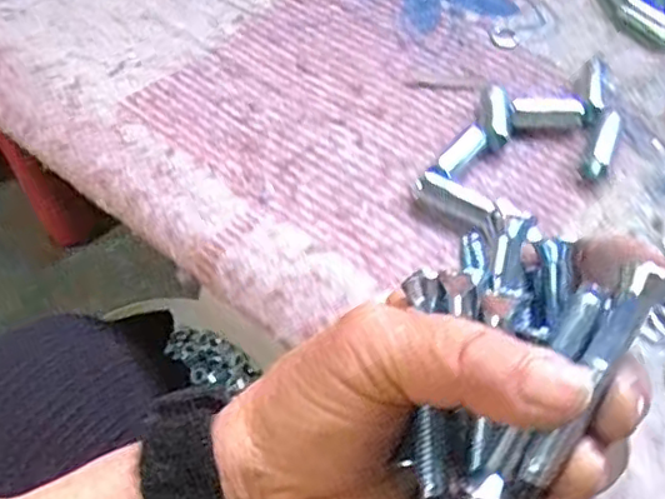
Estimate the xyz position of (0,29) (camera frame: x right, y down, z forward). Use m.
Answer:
(-0.172, -0.114, 0.374)

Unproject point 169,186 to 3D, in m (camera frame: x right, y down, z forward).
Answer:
(-0.072, -0.027, 0.315)

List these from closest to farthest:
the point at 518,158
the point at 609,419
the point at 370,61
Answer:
the point at 609,419 < the point at 518,158 < the point at 370,61

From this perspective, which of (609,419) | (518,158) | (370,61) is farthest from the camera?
(370,61)

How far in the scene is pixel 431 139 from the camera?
13.45 inches

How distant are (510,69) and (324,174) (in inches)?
4.67

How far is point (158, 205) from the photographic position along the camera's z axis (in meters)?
0.311

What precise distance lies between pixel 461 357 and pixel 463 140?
0.586ft

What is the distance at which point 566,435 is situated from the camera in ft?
0.542

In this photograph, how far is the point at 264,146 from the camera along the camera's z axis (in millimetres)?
337

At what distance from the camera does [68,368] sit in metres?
0.305

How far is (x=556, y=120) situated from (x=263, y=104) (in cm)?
14.2

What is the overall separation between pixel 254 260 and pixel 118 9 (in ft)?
0.641

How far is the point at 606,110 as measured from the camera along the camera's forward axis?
340mm

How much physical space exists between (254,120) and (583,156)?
15.7cm

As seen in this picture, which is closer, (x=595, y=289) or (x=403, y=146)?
(x=595, y=289)

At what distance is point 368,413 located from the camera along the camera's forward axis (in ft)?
0.582

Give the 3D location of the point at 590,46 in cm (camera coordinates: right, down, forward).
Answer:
(13.5, -10.6, 37.4)

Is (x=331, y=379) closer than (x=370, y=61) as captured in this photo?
Yes

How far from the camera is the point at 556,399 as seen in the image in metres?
0.159

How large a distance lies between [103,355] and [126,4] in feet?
0.671

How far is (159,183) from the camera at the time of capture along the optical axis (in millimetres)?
316

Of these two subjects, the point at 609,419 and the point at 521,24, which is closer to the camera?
the point at 609,419
